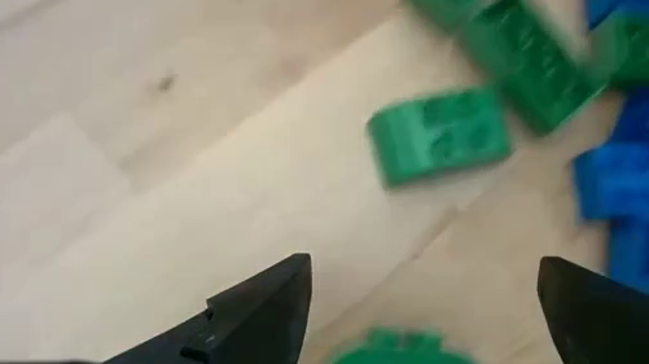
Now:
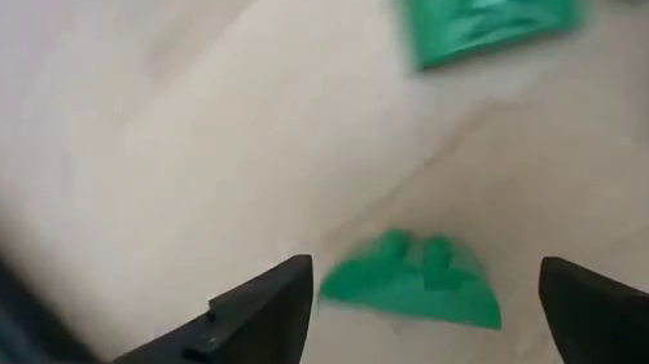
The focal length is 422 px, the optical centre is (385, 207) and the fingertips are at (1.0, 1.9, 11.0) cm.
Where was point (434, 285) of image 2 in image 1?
out of view
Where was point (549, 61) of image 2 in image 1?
[489, 181]
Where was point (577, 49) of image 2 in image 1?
[507, 173]
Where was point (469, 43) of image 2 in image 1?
[437, 161]
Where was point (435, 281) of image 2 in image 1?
out of view
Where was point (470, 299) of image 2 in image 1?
out of view
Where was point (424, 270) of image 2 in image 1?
[415, 355]
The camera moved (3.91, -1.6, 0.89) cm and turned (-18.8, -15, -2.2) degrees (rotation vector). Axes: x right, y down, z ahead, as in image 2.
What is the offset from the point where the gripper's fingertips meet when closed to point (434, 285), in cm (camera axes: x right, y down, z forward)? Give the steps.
In image 1: out of view, so can't triangulate
Estimated depth ≈ 15.0 cm
Right of the camera = (x − centre x) × depth ÷ focal length = (434 − 385) × 15.0 ÷ 422 = 1.7 cm
Down from the camera = (y − centre y) × depth ÷ focal length = (285 − 207) × 15.0 ÷ 422 = 2.8 cm
Offset = (right, down, depth) − fingertips = (1.7, 2.8, 15.0) − (1.0, 1.9, 11.0) = (0.7, 0.9, 4.0) cm
Between the fingers? no
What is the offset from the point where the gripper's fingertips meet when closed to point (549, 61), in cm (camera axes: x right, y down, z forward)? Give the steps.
In image 1: (489, 181)
Lens distortion: small
With the camera's turn undone = (489, 181) rotated by (18.8, 15, 2.2) degrees = (638, 28)
Disparity in x = 638 − 549 = 89 px
Pixels from centre = 638 − 385 = 253 px
Depth = (focal length × move right − pixels from centre × move ahead) ÷ disparity = (422 × 3.91 − 253 × 0.89) ÷ 89 = (1650.02 − 225.17) ÷ 89 = 1424.85 ÷ 89 = 16.0 cm
Right of the camera = (x − centre x) × depth ÷ focal length = (549 − 385) × 16.0 ÷ 422 = 6.2 cm
Down from the camera = (y − centre y) × depth ÷ focal length = (61 − 207) × 16.0 ÷ 422 = -5.5 cm
Offset = (right, down, depth) − fingertips = (6.2, -5.5, 16.0) − (1.0, 1.9, 11.0) = (5.2, -7.4, 5.0) cm
Between the fingers? no
